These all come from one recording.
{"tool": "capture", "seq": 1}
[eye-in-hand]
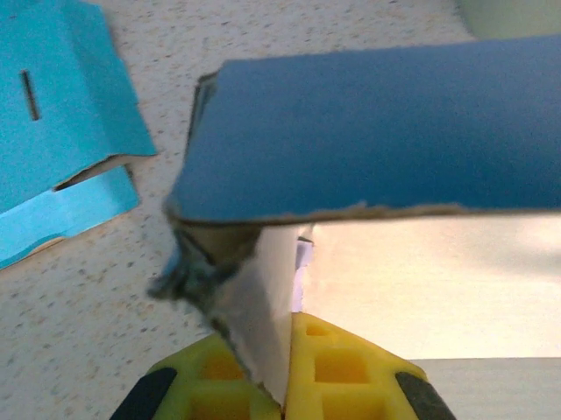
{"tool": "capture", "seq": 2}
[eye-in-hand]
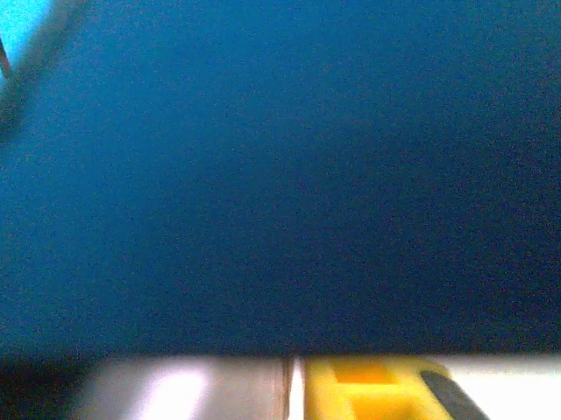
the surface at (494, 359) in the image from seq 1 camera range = 13.5cm
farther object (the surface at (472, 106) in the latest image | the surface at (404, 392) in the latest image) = The surface at (472, 106) in the latest image
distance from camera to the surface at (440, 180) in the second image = 13.8cm
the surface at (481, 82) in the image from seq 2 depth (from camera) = 14.8cm
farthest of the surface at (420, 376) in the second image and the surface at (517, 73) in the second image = The surface at (517, 73) in the second image
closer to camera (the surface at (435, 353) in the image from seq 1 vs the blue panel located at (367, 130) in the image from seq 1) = The blue panel located at (367, 130) in the image from seq 1
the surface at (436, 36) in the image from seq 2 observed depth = 15.8cm
